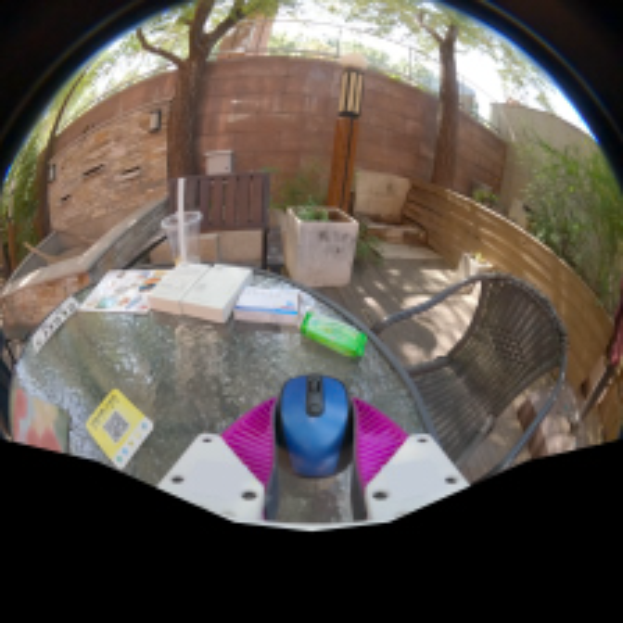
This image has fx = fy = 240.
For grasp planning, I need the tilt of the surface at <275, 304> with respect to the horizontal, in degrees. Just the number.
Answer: 0
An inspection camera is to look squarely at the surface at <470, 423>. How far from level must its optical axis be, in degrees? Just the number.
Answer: 88
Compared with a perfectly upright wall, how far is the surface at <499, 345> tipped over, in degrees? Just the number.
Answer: 10
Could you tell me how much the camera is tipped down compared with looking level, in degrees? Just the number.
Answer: 38
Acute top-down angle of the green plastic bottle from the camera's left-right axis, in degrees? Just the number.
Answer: 27
